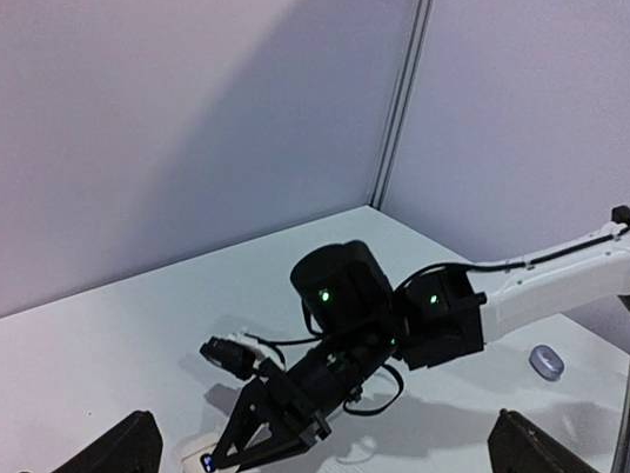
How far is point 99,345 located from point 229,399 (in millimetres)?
183

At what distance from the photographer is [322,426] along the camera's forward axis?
0.321 m

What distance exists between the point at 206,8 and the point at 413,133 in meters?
0.585

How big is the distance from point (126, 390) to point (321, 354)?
23.5cm

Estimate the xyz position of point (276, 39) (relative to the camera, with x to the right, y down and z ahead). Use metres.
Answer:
(-0.061, -0.310, 0.577)

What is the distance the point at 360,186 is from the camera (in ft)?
3.120

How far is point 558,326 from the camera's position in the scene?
65.0cm

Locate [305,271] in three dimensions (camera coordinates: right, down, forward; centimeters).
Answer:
(-0.8, 2.9, 33.7)

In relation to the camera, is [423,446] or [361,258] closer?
[361,258]

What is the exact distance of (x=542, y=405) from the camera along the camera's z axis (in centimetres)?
47.3

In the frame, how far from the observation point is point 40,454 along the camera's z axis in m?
0.294

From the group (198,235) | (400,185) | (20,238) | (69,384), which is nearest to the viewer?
(69,384)

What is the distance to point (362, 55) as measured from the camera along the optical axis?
2.421 ft

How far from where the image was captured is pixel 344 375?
1.098 feet

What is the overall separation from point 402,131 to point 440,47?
0.222 meters

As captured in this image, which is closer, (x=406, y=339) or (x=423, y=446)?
(x=406, y=339)

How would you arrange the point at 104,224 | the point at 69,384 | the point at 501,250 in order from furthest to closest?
the point at 501,250, the point at 104,224, the point at 69,384

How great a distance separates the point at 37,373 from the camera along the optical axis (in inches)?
14.78

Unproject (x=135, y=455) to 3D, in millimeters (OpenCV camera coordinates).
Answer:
(-45, 55, 83)

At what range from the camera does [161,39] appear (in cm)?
44.5

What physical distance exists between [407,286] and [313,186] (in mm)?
491

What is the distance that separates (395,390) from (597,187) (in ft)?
1.830

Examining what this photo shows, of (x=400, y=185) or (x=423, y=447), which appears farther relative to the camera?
(x=400, y=185)
